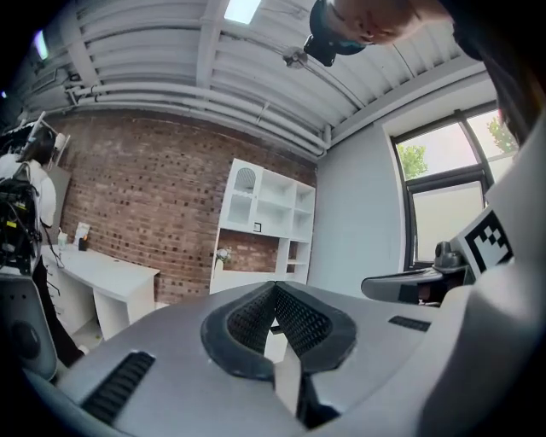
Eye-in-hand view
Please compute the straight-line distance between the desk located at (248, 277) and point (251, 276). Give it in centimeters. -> roughly 3.0 cm
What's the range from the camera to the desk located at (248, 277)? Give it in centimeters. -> roughly 126.9 cm
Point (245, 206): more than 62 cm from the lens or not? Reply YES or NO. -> YES
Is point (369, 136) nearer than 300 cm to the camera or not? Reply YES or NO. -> YES
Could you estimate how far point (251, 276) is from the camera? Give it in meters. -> roughly 1.287 m
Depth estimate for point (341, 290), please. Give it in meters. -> roughly 1.301 m
